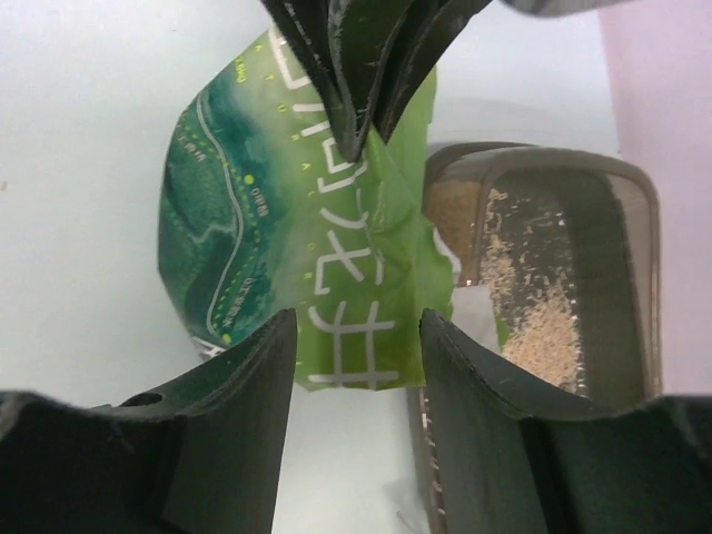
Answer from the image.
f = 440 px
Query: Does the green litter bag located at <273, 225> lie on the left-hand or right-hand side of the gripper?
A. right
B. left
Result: B. left
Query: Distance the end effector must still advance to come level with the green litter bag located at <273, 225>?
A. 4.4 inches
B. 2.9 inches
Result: B. 2.9 inches
